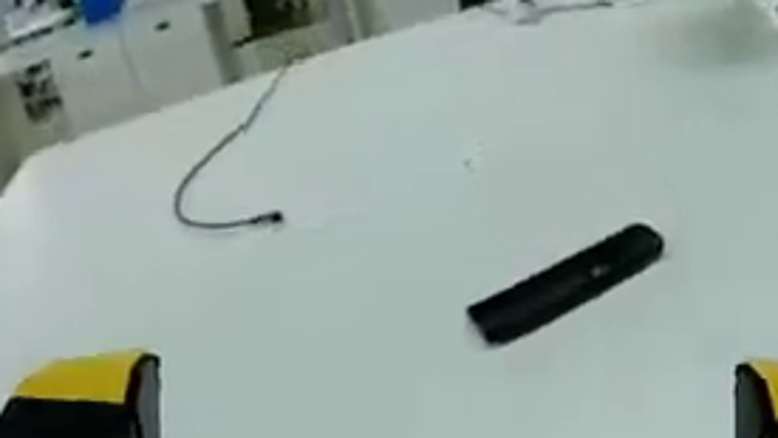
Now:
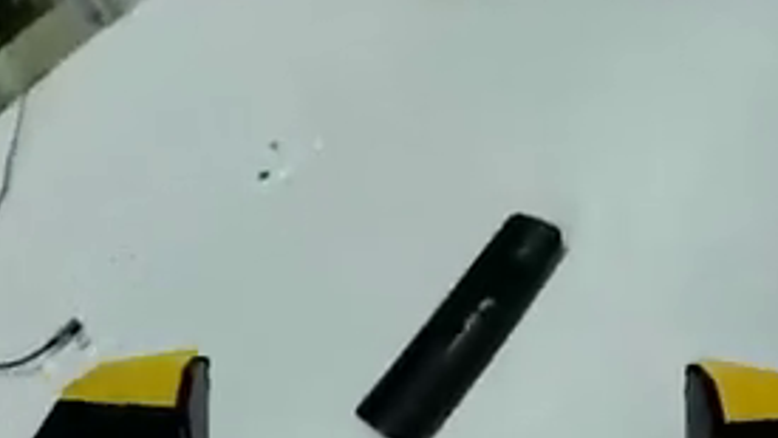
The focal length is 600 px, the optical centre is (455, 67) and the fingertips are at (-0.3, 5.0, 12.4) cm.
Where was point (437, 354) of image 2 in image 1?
[544, 291]
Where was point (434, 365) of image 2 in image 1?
[540, 298]
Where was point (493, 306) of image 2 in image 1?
[599, 273]
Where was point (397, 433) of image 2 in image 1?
[494, 331]
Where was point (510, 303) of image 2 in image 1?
[612, 274]
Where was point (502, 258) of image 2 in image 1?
[616, 247]
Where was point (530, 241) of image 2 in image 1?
[640, 242]
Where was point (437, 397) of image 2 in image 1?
[533, 317]
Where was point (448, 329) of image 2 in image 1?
[558, 277]
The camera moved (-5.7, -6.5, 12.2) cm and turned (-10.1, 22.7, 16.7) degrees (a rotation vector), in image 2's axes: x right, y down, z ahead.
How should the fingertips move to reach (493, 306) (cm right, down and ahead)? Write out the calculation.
Same point in image 1: (599, 273)
Lens distortion: large, but it has little effect on this depth
Corrected for the turn = (599, 273) rotated by (10.1, -22.7, -16.7) degrees = (394, 144)
Disparity in y = 144 - 306 = -162 px
Pixels from centre = 144 - 67 = 77 px
Depth = (focal length * move down - pixels from centre * move ahead) / disparity = (600 * (-6.5) - 77 * 12.2) / (-162) = (-3900 - 939.4) / (-162) = -4839.4 / (-162) = 29.9 cm
Right of the camera ≈ 2.0 cm
Down from the camera ≈ 12.6 cm
From the fingertips = (right, down, depth) - fingertips = (2.0, 12.6, 29.9) - (-0.3, 5.0, 12.4) = (2.3, 7.6, 17.5) cm
If I closed now, would that point be between the fingertips? no
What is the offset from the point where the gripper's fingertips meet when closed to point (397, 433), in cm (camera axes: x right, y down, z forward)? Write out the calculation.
Same point in image 1: (494, 331)
Lens distortion: too large to triangulate
Depth by eye ≈ 25.3 cm
Right of the camera ≈ -2.8 cm
Down from the camera ≈ 17.9 cm
From the fingertips = (right, down, depth) - fingertips = (-2.8, 17.9, 25.3) - (-0.3, 5.0, 12.4) = (-2.5, 12.9, 12.9) cm
If I closed now, would that point be between the fingertips? no
